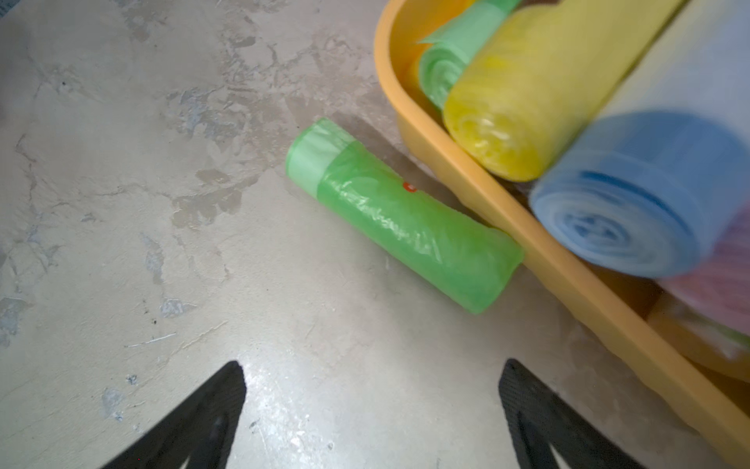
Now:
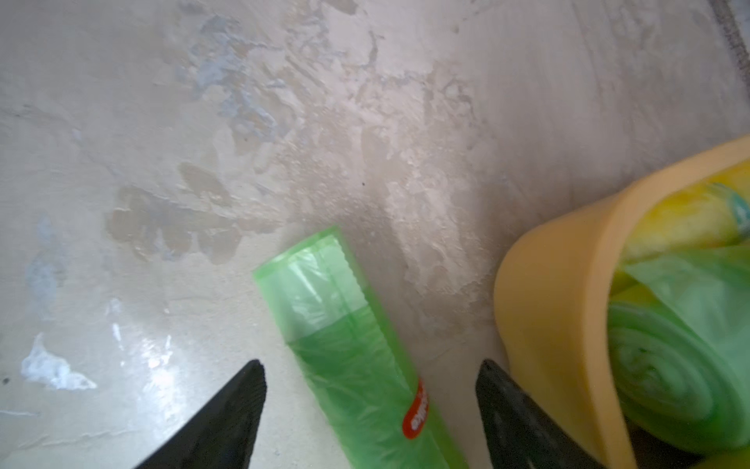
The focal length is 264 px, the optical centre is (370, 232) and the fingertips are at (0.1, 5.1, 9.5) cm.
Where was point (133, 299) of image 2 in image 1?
[199, 253]
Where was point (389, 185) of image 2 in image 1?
[314, 119]
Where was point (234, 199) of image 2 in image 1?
[230, 175]
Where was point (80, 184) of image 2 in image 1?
[153, 209]
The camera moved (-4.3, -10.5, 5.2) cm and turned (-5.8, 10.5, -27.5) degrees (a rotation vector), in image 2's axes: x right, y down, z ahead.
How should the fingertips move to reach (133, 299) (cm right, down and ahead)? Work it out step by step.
Match in image 1: (199, 253)
Lens distortion: small
Corrected for the turn = (199, 253) rotated by (5.8, -10.5, 27.5) degrees = (137, 121)
Disparity in y = 121 - 299 = -178 px
Pixels from centre = 121 - 232 = -111 px
Depth = (focal length · move down - pixels from centre · move ahead) / disparity = (264 · (-10.5) - (-111) · 5.2) / (-178) = (-2772 - (-577.2)) / (-178) = -2194.8 / (-178) = 12.3 cm
Right of the camera ≈ -11.1 cm
Down from the camera ≈ 2.9 cm
From the fingertips = (right, down, depth) - fingertips = (-11.1, 2.9, 12.3) - (0.1, 5.1, 9.5) = (-11.2, -2.2, 2.8) cm
Between the fingers? no
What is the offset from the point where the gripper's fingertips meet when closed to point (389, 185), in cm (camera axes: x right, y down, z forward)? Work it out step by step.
Match in image 1: (314, 119)
Lens distortion: small
Corrected for the turn = (314, 119) rotated by (5.8, -10.5, 27.5) degrees = (331, 55)
Disparity in y = 55 - 185 = -130 px
Pixels from centre = 55 - 232 = -177 px
Depth = (focal length · move down - pixels from centre · move ahead) / disparity = (264 · (-10.5) - (-177) · 5.2) / (-130) = (-2772 - (-920.4)) / (-130) = -1851.6 / (-130) = 14.2 cm
Right of the camera = (x - centre x) · depth / focal length = (389 - 370) · 14.2 / 264 = 1.0 cm
Down from the camera = (y - centre y) · depth / focal length = (185 - 232) · 14.2 / 264 = -2.5 cm
From the fingertips = (right, down, depth) - fingertips = (1.0, -2.5, 14.2) - (0.1, 5.1, 9.5) = (0.9, -7.6, 4.7) cm
Between the fingers? no
